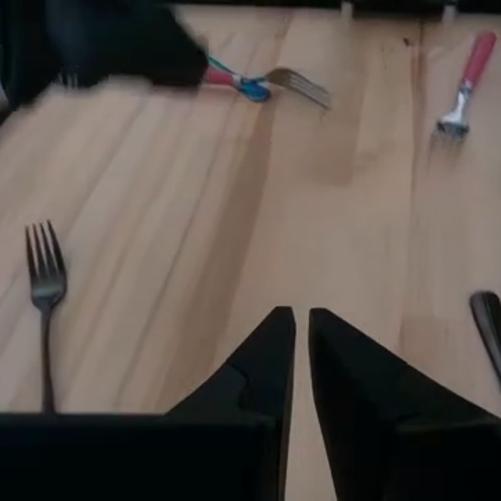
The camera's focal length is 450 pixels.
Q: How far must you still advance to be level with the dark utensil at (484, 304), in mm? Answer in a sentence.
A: The remaining forward travel before the fingers are even with the dark utensil at (484, 304) is 163 mm.
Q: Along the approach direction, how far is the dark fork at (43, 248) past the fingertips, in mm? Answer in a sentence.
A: The remaining forward travel before the fingers are even with the dark fork at (43, 248) is 224 mm.
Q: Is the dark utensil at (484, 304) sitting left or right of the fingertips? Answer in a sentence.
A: Relative to the end effector, the dark utensil at (484, 304) falls on the right.
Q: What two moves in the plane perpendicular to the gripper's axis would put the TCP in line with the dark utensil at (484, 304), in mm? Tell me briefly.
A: Go 128 mm to the right and 72 mm down.
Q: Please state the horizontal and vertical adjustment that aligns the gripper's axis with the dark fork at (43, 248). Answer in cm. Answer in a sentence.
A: The gripper should go 18.1 cm to the left and 5.6 cm down.
